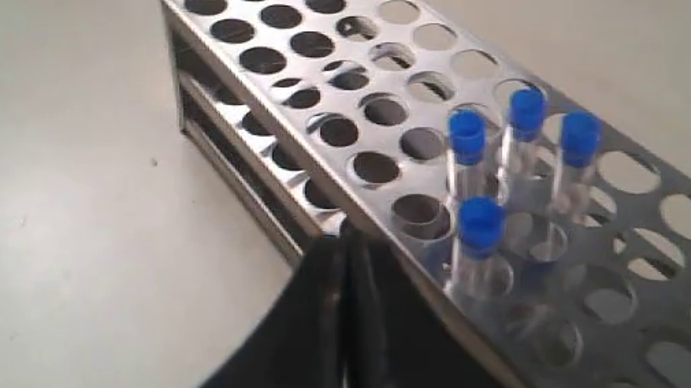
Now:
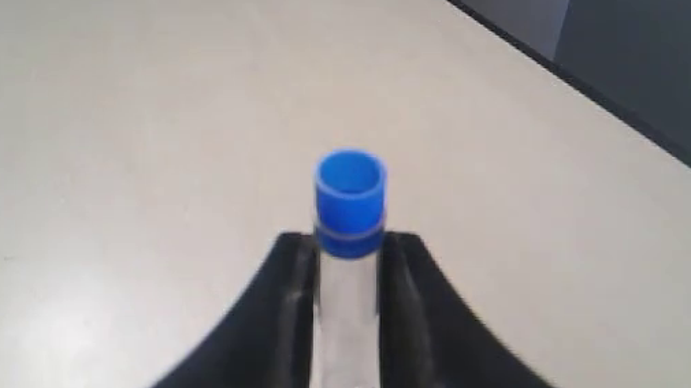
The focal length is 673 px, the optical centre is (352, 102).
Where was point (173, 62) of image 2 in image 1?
out of view
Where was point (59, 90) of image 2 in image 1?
out of view
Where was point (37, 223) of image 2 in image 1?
out of view
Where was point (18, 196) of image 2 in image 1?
out of view
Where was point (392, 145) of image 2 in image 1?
out of view
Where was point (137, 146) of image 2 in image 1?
out of view
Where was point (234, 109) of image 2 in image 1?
out of view
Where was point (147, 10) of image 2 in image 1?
out of view
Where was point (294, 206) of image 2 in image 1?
out of view
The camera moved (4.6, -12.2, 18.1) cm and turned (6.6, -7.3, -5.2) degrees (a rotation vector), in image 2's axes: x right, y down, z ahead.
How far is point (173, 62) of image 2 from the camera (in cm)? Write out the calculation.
Match in image 1: out of view, so can't triangulate
Depth by eye ~ 51.3 cm
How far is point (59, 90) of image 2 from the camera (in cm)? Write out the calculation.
Match in image 1: out of view, so can't triangulate
Depth by eye ~ 47.0 cm
